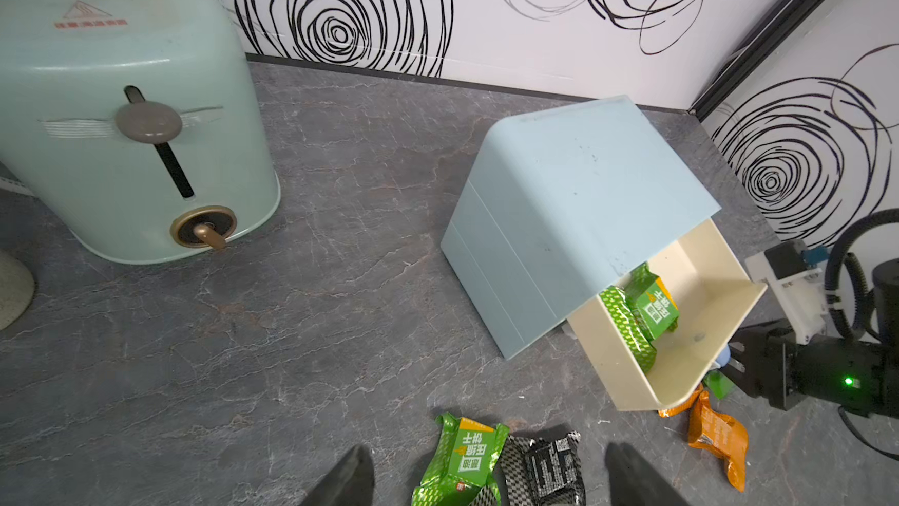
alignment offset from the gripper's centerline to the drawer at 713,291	right: 21.1 centimeters / down: 8.1 centimeters
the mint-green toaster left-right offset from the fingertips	left: 17.1 centimeters
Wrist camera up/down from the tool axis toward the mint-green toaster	up
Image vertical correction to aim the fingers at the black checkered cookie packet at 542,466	down
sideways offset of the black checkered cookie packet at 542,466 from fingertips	right: 4.4 centimeters
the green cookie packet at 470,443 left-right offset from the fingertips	left: 1.5 centimeters
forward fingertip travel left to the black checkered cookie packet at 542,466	12.3 centimeters
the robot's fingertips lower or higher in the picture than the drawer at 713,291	lower
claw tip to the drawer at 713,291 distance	31.3 centimeters
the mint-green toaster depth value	16.4 centimeters
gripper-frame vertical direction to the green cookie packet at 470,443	down
